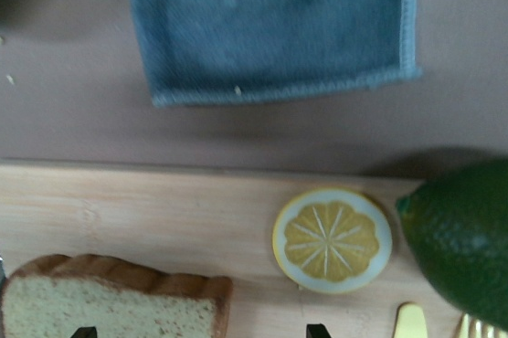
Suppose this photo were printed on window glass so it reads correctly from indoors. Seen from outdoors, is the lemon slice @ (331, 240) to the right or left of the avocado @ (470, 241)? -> Right.
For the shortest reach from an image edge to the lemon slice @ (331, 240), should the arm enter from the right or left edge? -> Right.
